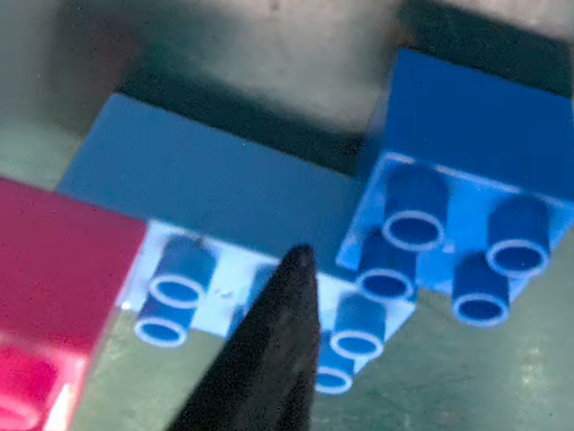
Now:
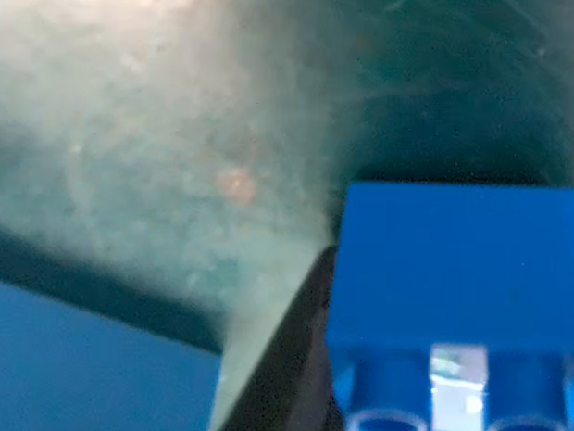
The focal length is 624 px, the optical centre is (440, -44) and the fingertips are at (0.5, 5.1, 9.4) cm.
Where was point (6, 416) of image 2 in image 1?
[254, 227]
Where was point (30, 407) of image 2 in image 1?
[266, 220]
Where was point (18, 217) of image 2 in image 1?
[246, 80]
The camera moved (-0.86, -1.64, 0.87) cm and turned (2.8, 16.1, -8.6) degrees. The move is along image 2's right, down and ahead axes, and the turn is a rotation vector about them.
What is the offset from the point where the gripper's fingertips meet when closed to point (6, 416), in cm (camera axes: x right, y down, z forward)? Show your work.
In image 1: (254, 227)
Lens distortion: small
Corrected for the turn = (254, 227) rotated by (-2.8, -16.1, 8.6) degrees = (-19, 258)
Shift in y = 258 − 416 = -158 px
Pixels from centre = 258 − (-44) = 302 px
Depth = (focal length × move down − pixels from centre × move ahead) ÷ shift = (624 × (-1.64) − 302 × 0.87) ÷ (-158) = (-1023.36 − 262.74) ÷ (-158) = -1286.1 ÷ (-158) = 8.1 cm
Right of the camera ≈ -5.7 cm
Down from the camera ≈ 5.6 cm
From the fingertips = (right, down, depth) − fingertips = (-5.7, 5.6, 8.1) − (0.5, 5.1, 9.4) = (-6.2, 0.5, -1.3) cm
If I closed now, would that point be between the fingertips? no
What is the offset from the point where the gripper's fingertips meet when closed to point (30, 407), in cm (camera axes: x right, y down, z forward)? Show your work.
In image 1: (266, 220)
Lens distortion: small
Corrected for the turn = (266, 220) rotated by (-2.8, -16.1, 8.6) degrees = (-1, 250)
Shift in y = 250 − 407 = -157 px
Pixels from centre = 250 − (-44) = 294 px
Depth = (focal length × move down − pixels from centre × move ahead) ÷ shift = (624 × (-1.64) − 294 × 0.87) ÷ (-157) = (-1023.36 − 255.78) ÷ (-157) = -1279.14 ÷ (-157) = 8.1 cm
Right of the camera ≈ -5.4 cm
Down from the camera ≈ 5.5 cm
From the fingertips = (right, down, depth) − fingertips = (-5.4, 5.5, 8.1) − (0.5, 5.1, 9.4) = (-5.9, 0.4, -1.3) cm
If I closed now, would that point be between the fingertips? no
